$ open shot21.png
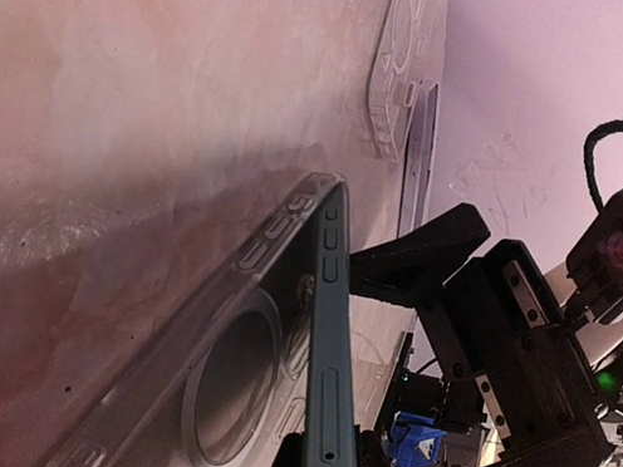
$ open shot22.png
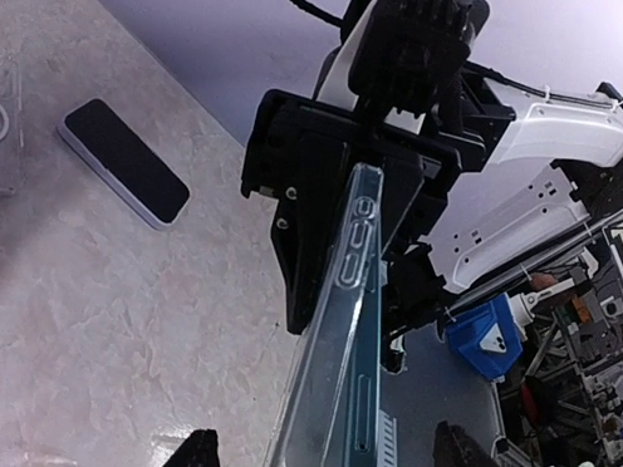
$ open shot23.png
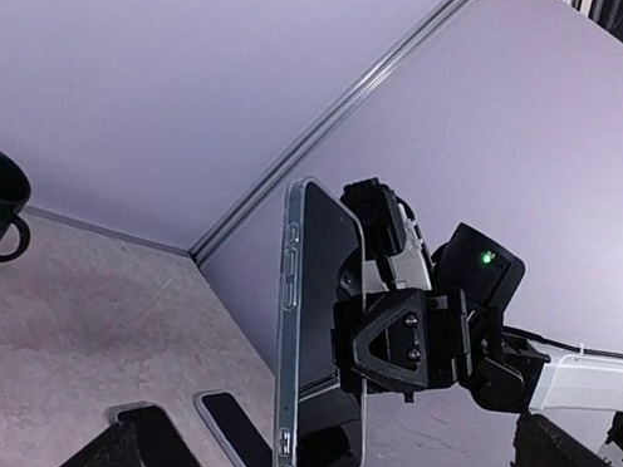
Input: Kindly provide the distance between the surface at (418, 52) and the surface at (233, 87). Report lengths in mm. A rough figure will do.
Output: 417 mm
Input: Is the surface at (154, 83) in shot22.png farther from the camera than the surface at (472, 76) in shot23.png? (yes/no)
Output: no
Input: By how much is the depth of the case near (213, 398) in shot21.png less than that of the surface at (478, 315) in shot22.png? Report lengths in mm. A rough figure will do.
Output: 737 mm
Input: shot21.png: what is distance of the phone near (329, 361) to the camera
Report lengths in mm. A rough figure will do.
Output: 85 mm
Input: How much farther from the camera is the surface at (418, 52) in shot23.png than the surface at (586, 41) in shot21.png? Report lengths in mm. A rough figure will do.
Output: 354 mm
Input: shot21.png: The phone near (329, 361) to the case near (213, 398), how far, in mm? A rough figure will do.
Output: 37 mm
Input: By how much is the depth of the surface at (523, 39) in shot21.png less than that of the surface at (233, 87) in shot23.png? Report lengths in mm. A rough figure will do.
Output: 130 mm
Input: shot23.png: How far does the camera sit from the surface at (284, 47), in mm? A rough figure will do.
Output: 665 mm
